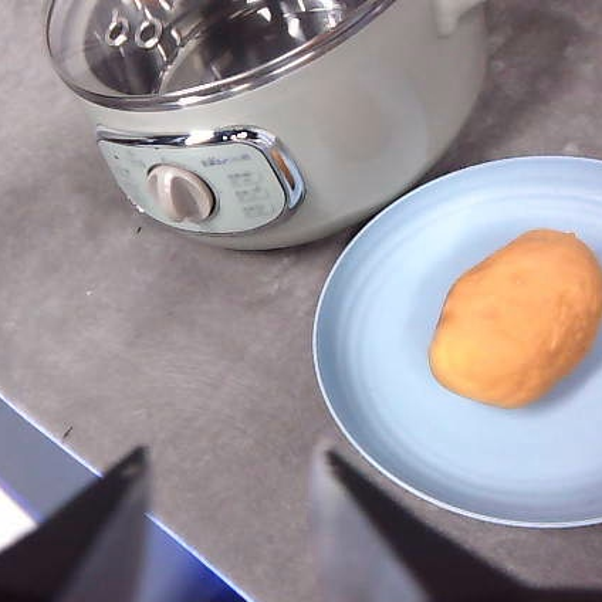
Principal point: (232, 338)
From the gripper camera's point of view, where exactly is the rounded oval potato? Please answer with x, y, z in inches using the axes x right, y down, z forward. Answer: (4.8, -0.4, 10.7)
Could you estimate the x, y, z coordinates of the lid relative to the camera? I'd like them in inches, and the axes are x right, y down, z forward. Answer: (-2.1, -7.7, 17.5)
